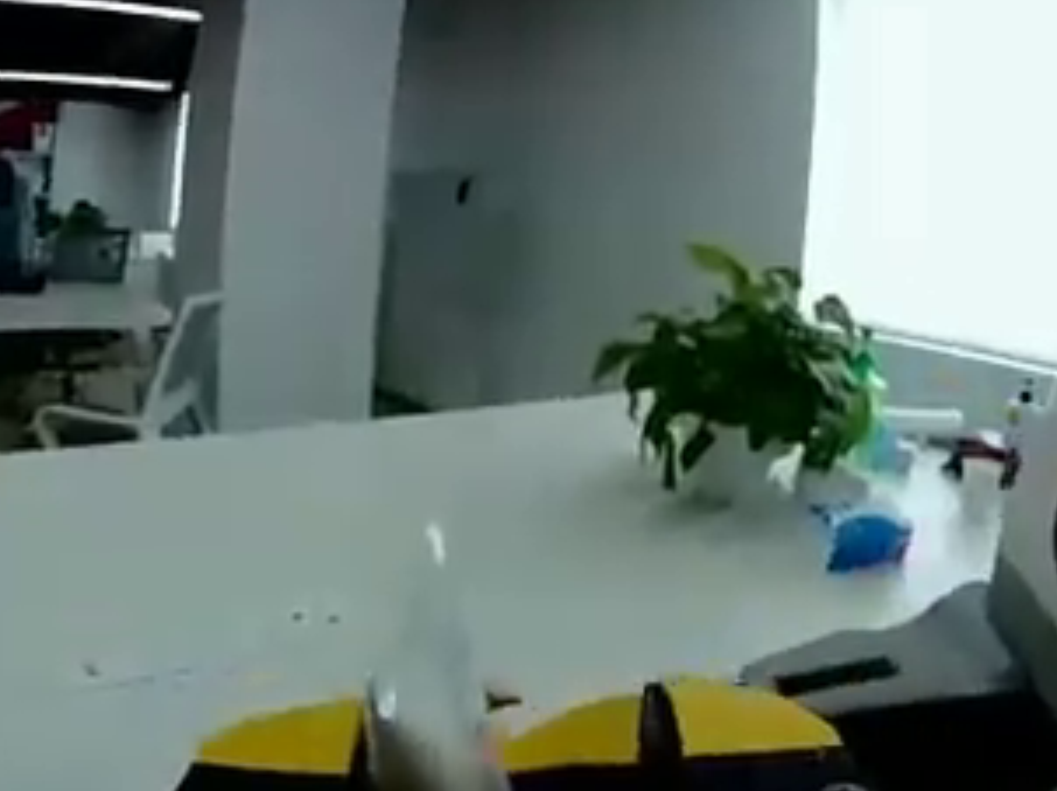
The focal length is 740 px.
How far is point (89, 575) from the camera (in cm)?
62.8
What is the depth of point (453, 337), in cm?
384.1
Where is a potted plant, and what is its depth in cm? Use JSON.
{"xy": [750, 376], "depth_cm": 93.9}
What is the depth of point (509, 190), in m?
3.511
